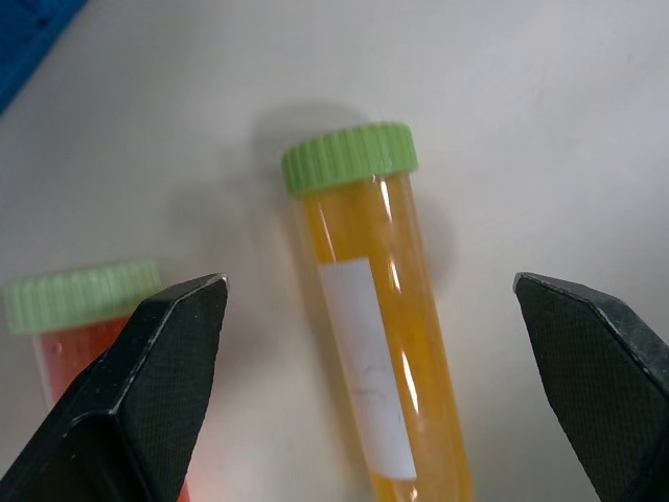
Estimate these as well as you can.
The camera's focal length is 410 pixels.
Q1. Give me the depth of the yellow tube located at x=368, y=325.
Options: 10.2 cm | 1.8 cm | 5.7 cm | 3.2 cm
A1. 10.2 cm

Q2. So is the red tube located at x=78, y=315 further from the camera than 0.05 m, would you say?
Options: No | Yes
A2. Yes

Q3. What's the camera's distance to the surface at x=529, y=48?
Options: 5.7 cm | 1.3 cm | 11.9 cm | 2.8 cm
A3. 11.9 cm

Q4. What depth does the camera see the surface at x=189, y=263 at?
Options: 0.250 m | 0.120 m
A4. 0.120 m

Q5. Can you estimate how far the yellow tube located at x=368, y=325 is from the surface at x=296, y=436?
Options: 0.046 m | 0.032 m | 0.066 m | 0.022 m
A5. 0.046 m

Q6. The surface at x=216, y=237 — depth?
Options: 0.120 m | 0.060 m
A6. 0.120 m

